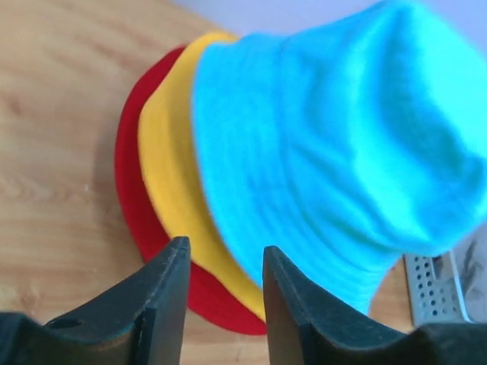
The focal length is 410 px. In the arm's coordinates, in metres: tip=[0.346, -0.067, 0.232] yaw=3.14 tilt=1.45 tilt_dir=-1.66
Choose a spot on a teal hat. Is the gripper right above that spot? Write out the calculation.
Teal hat: pixel (358, 141)
Going straight down, the gripper lands at: (56, 350)
Error right in the picture: about 0.074 m
Error up in the picture: about 0.078 m
Picture right, in the arm's axes = (cos(yaw), sin(yaw)) = (cos(3.14), sin(3.14)) = (-1.000, 0.002)
Picture up, in the arm's axes = (-sin(yaw), cos(yaw)) = (-0.002, -1.000)
Move = error right * picture right + error up * picture up = 0.074 * (-1.000, 0.002) + 0.078 * (-0.002, -1.000) = (-0.074, -0.078) m
New position = tip + move = (0.346, -0.067) + (-0.074, -0.078) = (0.272, -0.145) m
Distance to move = sqrt((-0.074)^2 + (-0.078)^2) = 0.108 m
Lined up (within 0.02 m)? 0.108 >= 0.02, so no
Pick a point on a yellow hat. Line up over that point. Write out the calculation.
Yellow hat: pixel (165, 122)
Going straight down, the gripper lands at: (56, 350)
Error right in the picture: about -0.002 m
Error up in the picture: about 0.110 m
Picture right, in the arm's axes = (cos(yaw), sin(yaw)) = (cos(3.14), sin(3.14)) = (-1.000, 0.002)
Picture up, in the arm's axes = (-sin(yaw), cos(yaw)) = (-0.002, -1.000)
Move = error right * picture right + error up * picture up = -0.002 * (-1.000, 0.002) + 0.110 * (-0.002, -1.000) = (0.002, -0.110) m
New position = tip + move = (0.346, -0.067) + (0.002, -0.110) = (0.348, -0.177) m
Distance to move = sqrt(0.002^2 + (-0.110)^2) = 0.110 m
Lined up before the move (within 0.02 m)? 0.110 >= 0.02, so no
